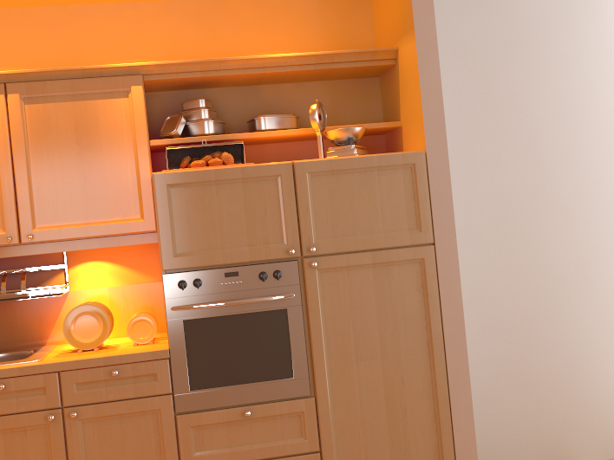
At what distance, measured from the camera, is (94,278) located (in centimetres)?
372

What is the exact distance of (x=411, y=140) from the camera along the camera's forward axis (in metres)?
3.59

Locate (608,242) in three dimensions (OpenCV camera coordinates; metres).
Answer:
(1.63, 0.07, 4.22)

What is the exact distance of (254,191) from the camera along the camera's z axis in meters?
3.28

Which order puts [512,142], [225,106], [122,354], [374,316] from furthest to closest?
[512,142]
[225,106]
[374,316]
[122,354]

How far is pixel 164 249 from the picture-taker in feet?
10.5

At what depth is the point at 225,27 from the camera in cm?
386

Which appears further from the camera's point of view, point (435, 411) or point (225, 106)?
point (225, 106)

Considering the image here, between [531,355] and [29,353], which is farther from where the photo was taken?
[531,355]

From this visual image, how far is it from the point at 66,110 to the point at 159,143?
431mm

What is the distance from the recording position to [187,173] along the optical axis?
322 centimetres

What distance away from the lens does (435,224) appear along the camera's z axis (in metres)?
3.42

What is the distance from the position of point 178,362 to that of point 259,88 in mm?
1471

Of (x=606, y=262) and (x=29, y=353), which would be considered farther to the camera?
(x=606, y=262)

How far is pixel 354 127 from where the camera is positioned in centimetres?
340

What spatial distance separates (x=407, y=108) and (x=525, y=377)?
160 centimetres

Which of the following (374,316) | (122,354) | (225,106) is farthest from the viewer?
(225,106)

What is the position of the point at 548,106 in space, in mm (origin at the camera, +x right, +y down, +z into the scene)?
(1296, -662, 4167)

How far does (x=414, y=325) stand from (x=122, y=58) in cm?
191

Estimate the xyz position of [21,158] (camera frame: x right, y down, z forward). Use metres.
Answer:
(-1.26, -0.32, 3.35)

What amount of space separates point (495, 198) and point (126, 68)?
2012 millimetres

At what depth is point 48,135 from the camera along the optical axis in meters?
3.38

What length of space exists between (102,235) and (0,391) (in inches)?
31.0
